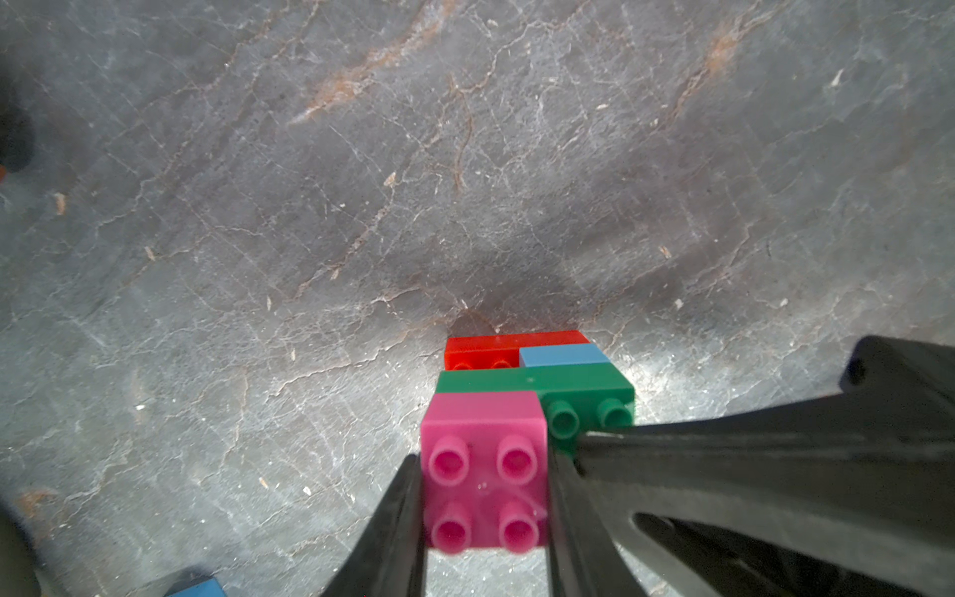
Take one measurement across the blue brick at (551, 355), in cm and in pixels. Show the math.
Real size ≈ 3.2 cm
Opposite edges: (520, 357), (602, 353)
Size in pixels = √((602 - 520)² + (357 - 353)²) = 82 px
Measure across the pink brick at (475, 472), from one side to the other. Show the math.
Real size ≈ 3.1 cm
Opposite edges: (423, 473), (546, 471)
Size in pixels = √((546 - 423)² + (473 - 471)²) = 123 px
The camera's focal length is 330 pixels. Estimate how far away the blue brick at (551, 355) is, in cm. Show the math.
Depth = focal length · real size / size in pixels = 330 · 3.2 / 82 = 12.9 cm
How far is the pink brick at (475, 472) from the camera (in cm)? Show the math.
Depth = focal length · real size / size in pixels = 330 · 3.1 / 123 = 8.3 cm
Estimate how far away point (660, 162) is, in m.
0.149
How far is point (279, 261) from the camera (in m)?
0.149
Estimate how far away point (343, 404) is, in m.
0.161
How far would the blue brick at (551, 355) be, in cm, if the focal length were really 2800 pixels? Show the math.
Depth = focal length · real size / size in pixels = 2800 · 3.2 / 82 = 109.3 cm
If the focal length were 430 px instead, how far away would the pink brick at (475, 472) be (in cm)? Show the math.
Depth = focal length · real size / size in pixels = 430 · 3.1 / 123 = 10.8 cm
